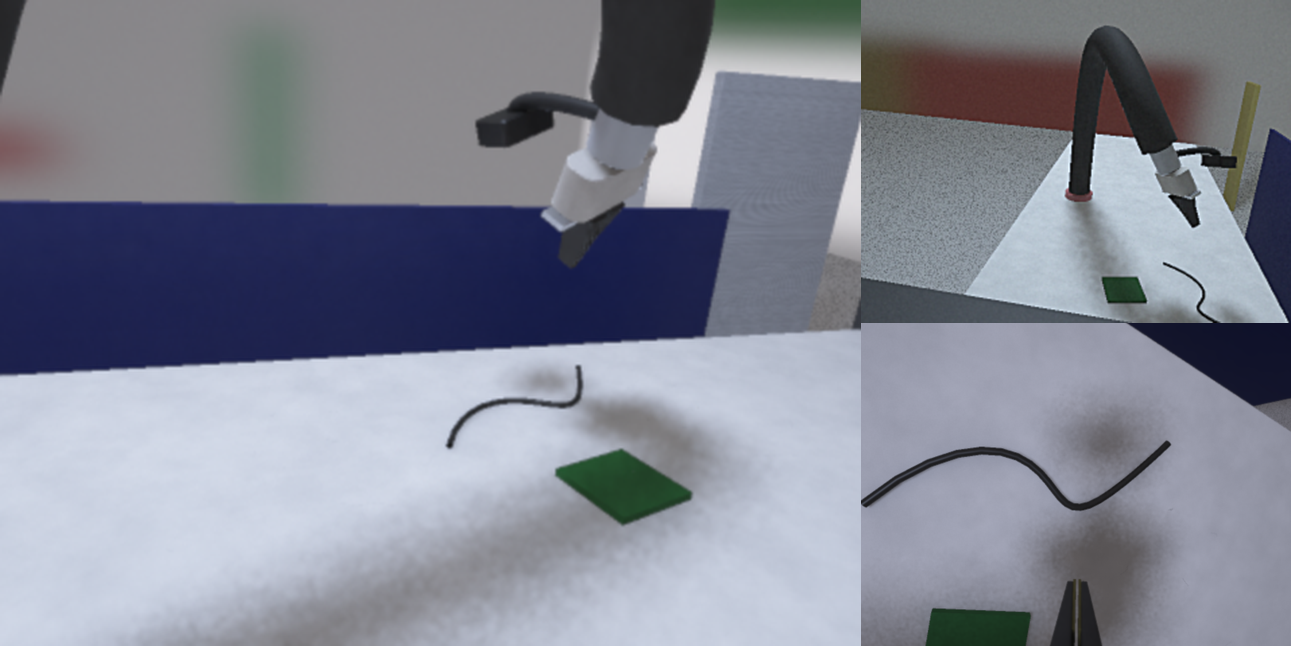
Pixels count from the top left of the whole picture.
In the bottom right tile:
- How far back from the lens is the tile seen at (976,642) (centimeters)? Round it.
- 26 centimeters
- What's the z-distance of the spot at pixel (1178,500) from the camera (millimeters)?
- 312 millimeters
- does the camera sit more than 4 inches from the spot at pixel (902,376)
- yes
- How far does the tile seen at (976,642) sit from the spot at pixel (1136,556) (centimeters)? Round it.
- 16 centimeters
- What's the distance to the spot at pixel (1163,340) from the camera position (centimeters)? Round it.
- 88 centimeters
